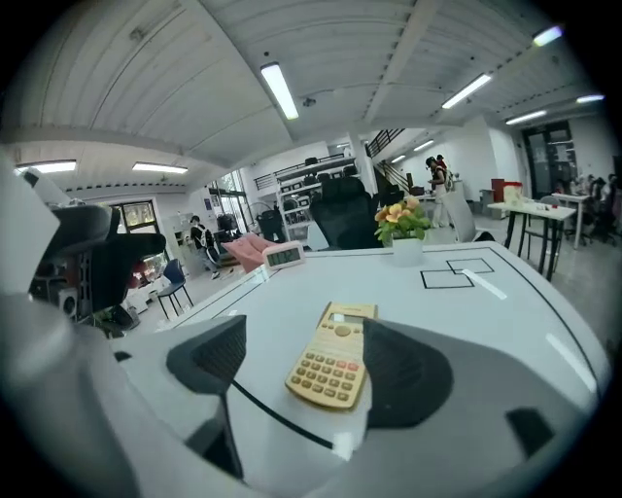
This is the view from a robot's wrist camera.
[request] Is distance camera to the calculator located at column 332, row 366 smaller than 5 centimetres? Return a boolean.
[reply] False
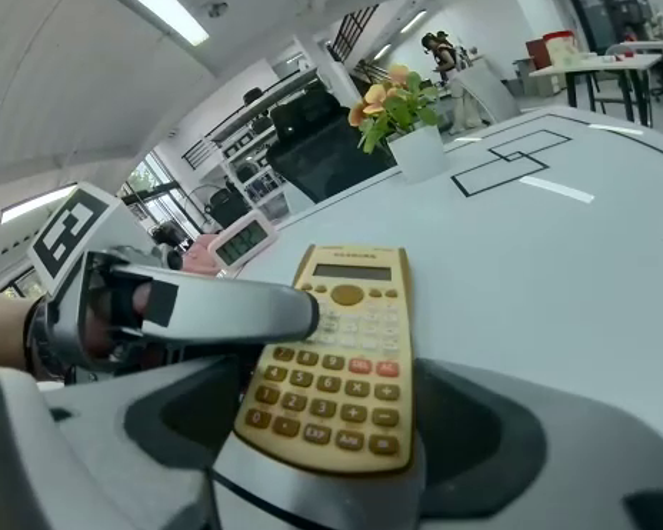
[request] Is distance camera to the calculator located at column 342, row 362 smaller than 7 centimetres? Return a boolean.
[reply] False
